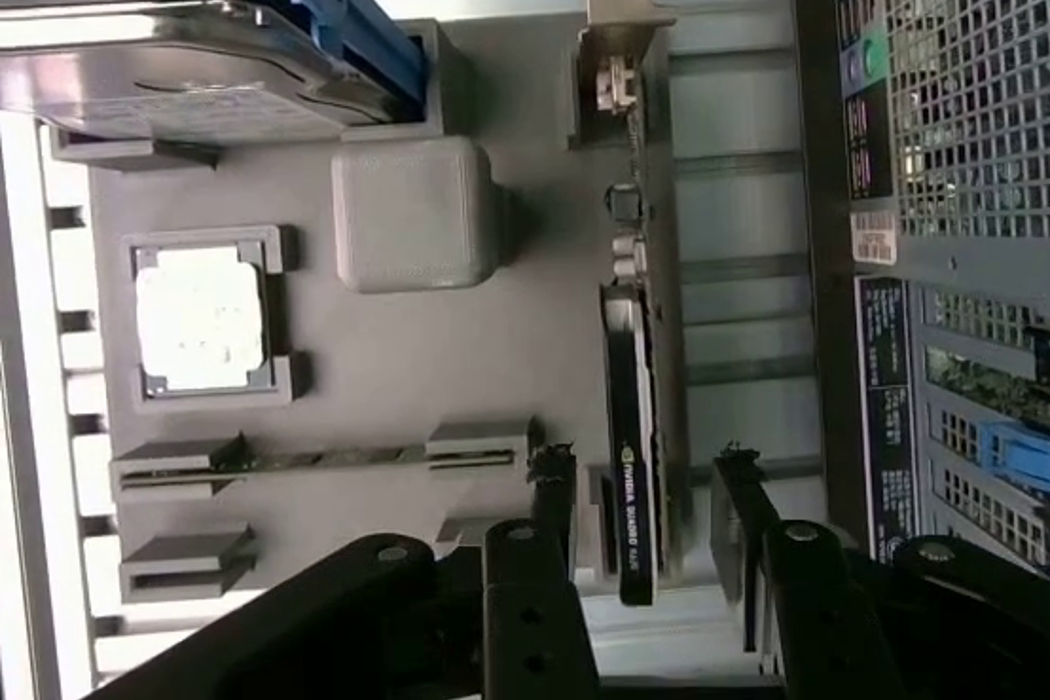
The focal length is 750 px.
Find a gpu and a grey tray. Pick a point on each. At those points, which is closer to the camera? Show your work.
Gpu: at (632, 418), depth ≈ 20.4 cm
Grey tray: at (512, 342), depth ≈ 27.6 cm
Depths: 20.4 < 27.6
Answer: gpu
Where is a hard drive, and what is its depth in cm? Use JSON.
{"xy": [171, 76], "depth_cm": 15.9}
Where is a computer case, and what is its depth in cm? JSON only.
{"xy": [1005, 171], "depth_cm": 17.2}
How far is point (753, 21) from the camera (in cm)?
27.8
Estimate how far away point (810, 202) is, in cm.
27.0
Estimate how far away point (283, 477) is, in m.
0.254
